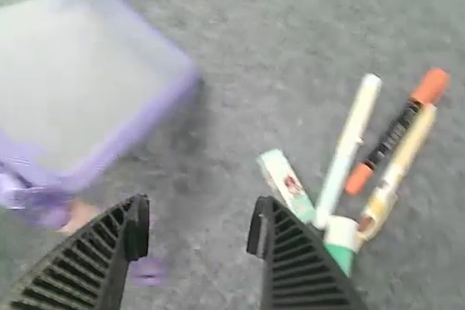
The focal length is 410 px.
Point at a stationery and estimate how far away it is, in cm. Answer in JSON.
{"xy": [357, 169], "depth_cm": 32.8}
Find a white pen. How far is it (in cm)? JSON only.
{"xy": [348, 147], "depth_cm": 33.1}
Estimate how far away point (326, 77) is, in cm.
36.0
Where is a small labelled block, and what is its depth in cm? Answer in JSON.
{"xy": [282, 179], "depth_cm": 31.7}
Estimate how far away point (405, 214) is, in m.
0.317
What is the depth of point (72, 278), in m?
0.092
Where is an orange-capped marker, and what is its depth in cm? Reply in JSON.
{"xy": [398, 130], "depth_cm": 34.2}
